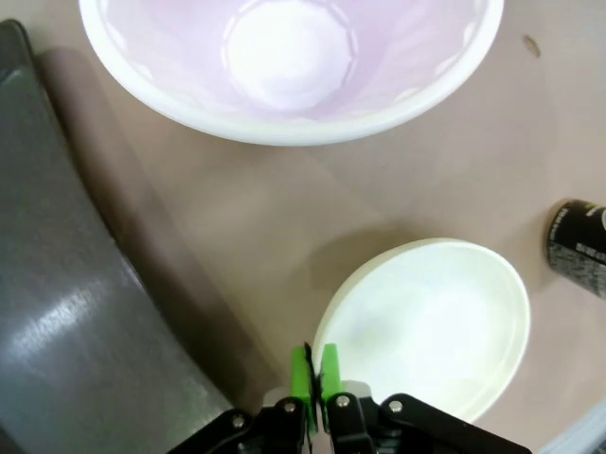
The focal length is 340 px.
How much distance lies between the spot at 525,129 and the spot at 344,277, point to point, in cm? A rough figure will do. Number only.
14
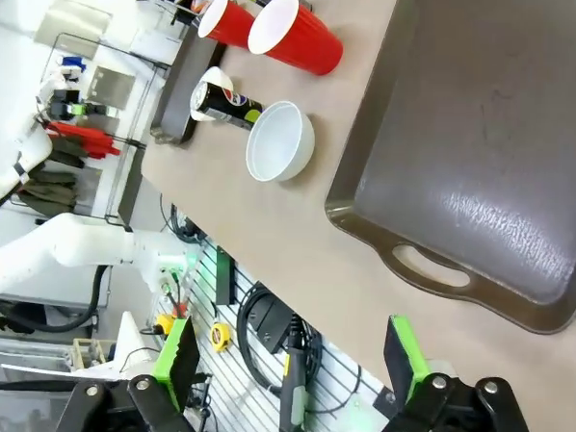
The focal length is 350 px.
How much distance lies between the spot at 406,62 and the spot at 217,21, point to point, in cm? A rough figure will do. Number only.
37
